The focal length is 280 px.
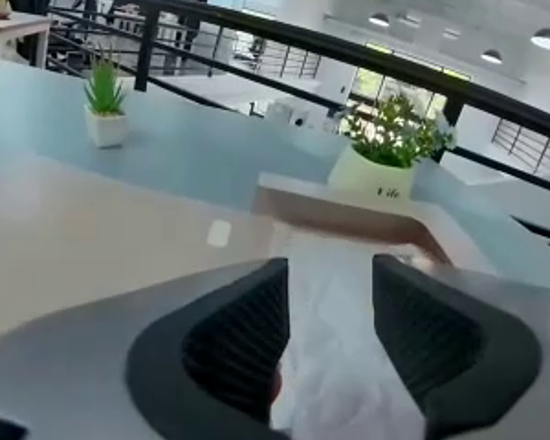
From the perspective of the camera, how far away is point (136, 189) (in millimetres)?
308

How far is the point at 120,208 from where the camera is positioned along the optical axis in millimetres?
279

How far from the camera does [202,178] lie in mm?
366

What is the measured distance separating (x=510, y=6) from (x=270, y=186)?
257.96 inches

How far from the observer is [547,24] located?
2.877 meters

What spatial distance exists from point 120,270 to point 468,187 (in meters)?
0.721

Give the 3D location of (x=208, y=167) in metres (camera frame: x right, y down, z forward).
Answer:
(-0.096, -0.070, 0.392)

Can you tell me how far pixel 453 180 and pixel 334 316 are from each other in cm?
59.2

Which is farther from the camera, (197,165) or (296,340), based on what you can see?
(197,165)

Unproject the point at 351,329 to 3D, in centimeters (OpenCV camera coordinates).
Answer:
(5.8, 9.1, 22.7)

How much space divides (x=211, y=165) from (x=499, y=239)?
1.641ft

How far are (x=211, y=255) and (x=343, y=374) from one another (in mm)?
146

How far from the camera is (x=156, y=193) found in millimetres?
313

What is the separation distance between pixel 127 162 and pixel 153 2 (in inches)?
47.25

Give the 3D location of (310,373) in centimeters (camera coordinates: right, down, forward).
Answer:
(2.1, 10.6, 19.2)

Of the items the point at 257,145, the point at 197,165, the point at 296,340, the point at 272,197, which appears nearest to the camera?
the point at 296,340

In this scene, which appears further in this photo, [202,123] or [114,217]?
[202,123]

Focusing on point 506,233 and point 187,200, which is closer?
point 187,200

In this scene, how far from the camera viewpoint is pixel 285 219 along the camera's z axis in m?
0.321

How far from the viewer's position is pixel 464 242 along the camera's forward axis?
0.258 meters

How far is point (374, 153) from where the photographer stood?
0.353 metres

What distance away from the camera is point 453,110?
739 mm

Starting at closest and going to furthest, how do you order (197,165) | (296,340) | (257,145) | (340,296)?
1. (296,340)
2. (340,296)
3. (197,165)
4. (257,145)
